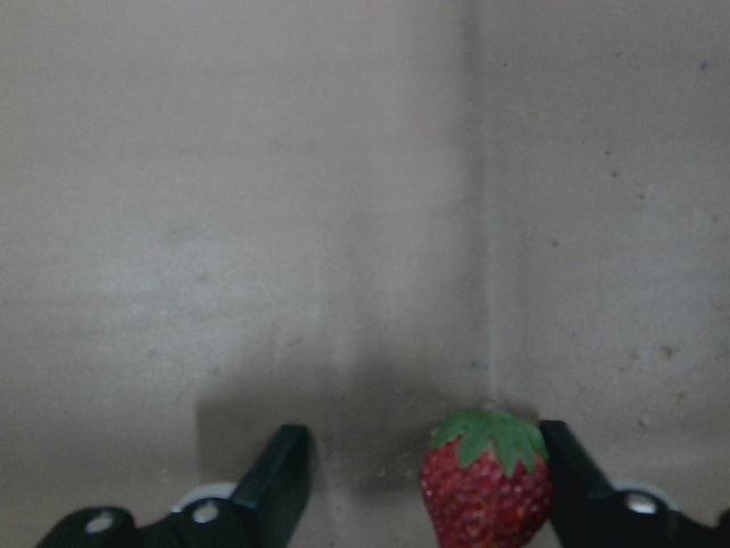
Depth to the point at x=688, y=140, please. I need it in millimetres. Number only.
143
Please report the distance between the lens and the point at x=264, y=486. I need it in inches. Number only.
4.6
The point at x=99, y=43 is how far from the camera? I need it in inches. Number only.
5.1
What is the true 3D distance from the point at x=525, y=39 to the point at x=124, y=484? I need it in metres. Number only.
0.156
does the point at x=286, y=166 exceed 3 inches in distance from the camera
yes
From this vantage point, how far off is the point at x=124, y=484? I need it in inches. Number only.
5.4
